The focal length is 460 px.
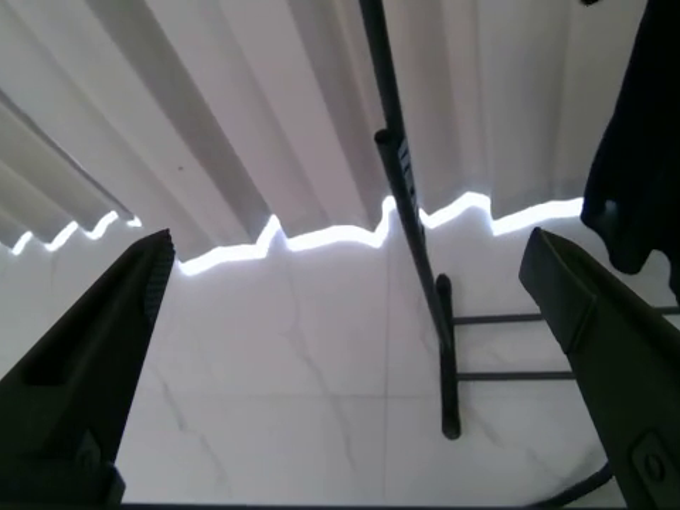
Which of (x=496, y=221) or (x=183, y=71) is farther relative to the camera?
(x=496, y=221)

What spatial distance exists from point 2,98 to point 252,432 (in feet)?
3.622

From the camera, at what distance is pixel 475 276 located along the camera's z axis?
1214 millimetres

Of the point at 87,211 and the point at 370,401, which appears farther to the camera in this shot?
the point at 87,211

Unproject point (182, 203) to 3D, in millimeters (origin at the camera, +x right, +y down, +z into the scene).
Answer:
(-463, -151, 1317)

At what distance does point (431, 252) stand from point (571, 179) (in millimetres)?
390

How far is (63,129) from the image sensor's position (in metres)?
1.115

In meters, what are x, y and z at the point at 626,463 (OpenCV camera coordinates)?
(0.095, 0.070, 0.158)

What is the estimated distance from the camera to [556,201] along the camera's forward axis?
122.9 centimetres

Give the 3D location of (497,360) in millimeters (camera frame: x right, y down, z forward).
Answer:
(370, 249, 1110)

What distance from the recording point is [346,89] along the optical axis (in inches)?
40.71

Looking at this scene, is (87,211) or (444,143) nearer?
(444,143)

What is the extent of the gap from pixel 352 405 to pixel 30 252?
1322 mm

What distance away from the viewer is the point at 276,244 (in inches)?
54.93

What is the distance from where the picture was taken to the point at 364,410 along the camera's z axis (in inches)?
44.30

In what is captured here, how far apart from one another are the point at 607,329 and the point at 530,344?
1016mm

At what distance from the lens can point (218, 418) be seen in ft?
3.925

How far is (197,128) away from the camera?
1100 millimetres

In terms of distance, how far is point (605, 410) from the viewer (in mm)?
173

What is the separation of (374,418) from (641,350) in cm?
102.0

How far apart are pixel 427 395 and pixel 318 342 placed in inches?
12.24

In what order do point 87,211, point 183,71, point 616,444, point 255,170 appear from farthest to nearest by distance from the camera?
point 87,211
point 255,170
point 183,71
point 616,444

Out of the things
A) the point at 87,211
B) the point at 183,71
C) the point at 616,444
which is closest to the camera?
the point at 616,444
